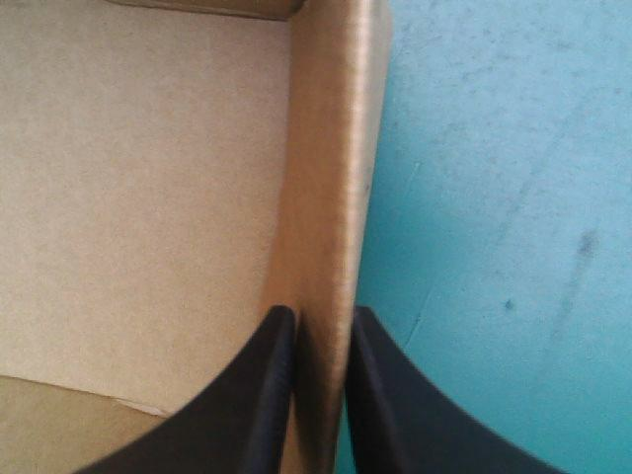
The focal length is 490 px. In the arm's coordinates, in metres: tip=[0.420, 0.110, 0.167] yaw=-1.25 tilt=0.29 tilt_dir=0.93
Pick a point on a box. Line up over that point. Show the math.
Box: at (188, 152)
Where the gripper would land: (319, 342)
Offset right in the picture ≈ -0.067 m
Offset up in the picture ≈ 0.046 m
Picture right, in the arm's axes = (cos(yaw), sin(yaw)) = (cos(-1.25), sin(-1.25)) = (0.315, -0.949)
Picture up, in the arm's axes = (-sin(yaw), cos(yaw)) = (0.949, 0.315)
Move = offset right × picture right + offset up × picture up = -0.067 × (0.315, -0.949) + 0.046 × (0.949, 0.315) = (0.023, 0.078) m
Goal = tip + move = (0.420, 0.110) + (0.023, 0.078) = (0.443, 0.188) m
Length of the move = √(0.023² + 0.078²) = 0.081 m
Lined up before the move (within 0.02 m)? 0.081 ≥ 0.02, so no
